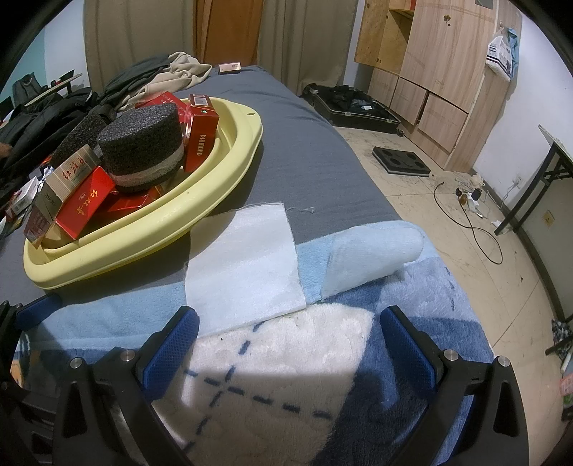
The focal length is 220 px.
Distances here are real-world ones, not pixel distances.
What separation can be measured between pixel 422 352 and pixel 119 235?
156 mm

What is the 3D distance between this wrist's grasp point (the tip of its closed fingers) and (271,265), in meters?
0.030

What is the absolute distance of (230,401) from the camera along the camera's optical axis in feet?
0.296

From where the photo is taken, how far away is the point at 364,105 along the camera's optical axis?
1.493 meters

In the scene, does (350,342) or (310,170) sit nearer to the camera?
(350,342)

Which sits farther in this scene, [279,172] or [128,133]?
[279,172]

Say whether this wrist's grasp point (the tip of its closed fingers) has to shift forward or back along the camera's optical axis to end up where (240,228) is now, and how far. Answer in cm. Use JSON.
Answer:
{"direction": "forward", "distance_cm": 2.8}

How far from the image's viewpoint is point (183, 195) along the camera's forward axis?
0.119m

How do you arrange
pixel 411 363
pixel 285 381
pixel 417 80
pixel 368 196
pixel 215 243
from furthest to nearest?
1. pixel 417 80
2. pixel 368 196
3. pixel 215 243
4. pixel 285 381
5. pixel 411 363

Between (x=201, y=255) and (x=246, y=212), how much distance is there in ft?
0.160

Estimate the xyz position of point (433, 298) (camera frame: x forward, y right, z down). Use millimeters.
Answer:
(125, 96, 35)

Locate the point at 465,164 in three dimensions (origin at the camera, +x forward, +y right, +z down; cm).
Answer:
(134.6, 146.0, -68.2)

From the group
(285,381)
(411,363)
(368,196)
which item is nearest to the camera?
(411,363)

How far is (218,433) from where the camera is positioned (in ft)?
0.258

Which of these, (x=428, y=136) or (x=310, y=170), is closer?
(x=310, y=170)

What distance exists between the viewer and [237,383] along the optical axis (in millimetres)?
97

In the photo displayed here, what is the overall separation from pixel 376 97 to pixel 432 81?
77.2cm

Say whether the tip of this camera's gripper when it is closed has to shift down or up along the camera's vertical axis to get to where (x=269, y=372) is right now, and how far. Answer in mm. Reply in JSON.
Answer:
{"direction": "down", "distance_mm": 28}

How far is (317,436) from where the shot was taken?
8.1 cm

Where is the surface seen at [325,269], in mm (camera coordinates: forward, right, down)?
(136, 22, 14)

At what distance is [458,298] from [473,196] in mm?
1605

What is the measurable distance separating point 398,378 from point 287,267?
9.4 cm

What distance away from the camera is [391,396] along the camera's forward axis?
91 millimetres

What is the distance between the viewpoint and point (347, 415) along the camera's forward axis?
0.286 feet

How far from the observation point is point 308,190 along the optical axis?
19.1 cm

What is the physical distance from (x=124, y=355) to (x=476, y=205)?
5.651 feet

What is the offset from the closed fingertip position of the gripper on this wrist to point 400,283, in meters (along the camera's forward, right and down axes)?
(0.003, 0.071, -0.013)
